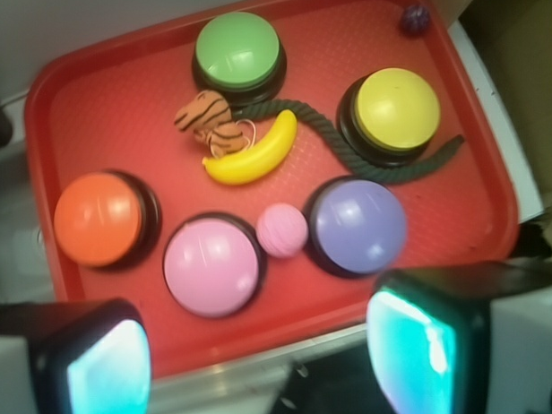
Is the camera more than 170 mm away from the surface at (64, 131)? yes
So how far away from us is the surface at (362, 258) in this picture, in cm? 22.7 cm
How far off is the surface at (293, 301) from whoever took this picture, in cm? 24.7 cm
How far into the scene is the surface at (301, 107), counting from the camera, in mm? 261 mm
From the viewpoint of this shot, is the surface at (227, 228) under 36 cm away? yes
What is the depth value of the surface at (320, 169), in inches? 10.4 in
